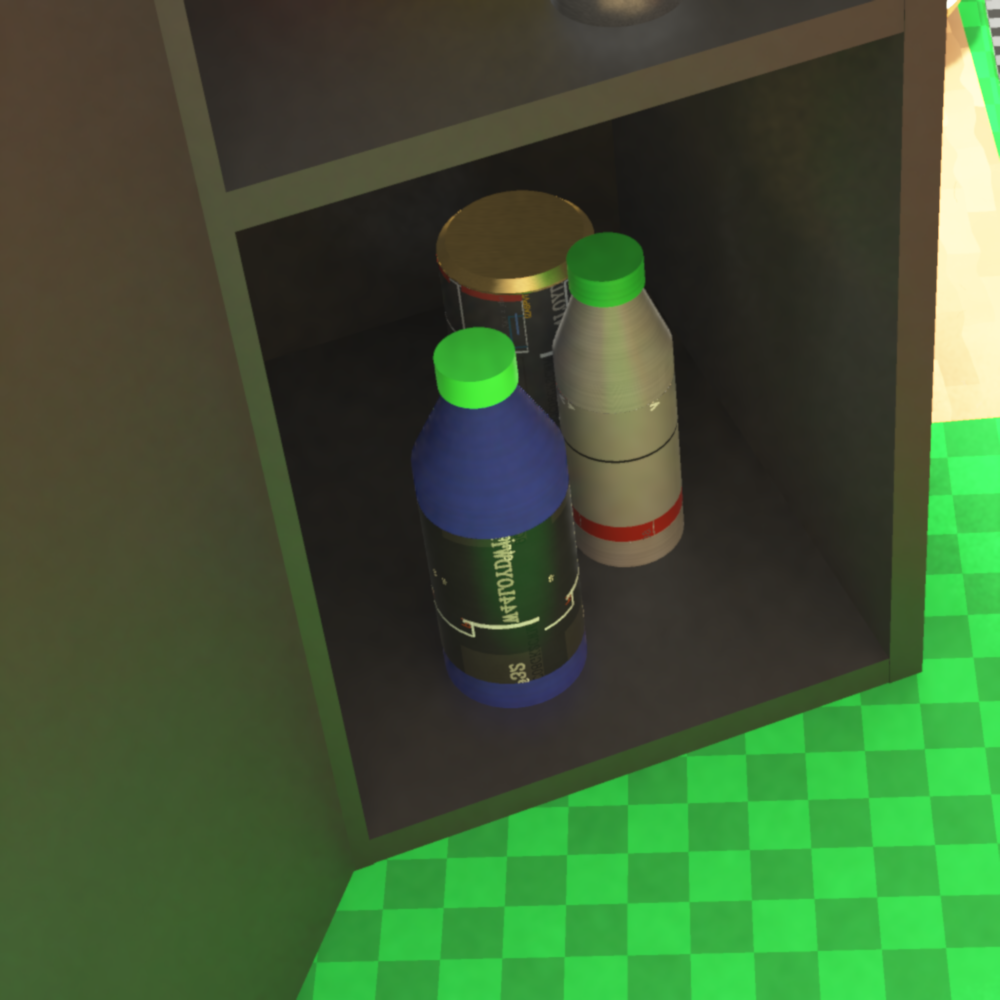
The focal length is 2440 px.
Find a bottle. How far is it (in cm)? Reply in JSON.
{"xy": [498, 529], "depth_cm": 91.6}
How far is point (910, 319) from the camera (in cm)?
86.2
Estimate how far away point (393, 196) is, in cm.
111.8
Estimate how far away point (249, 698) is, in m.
0.822
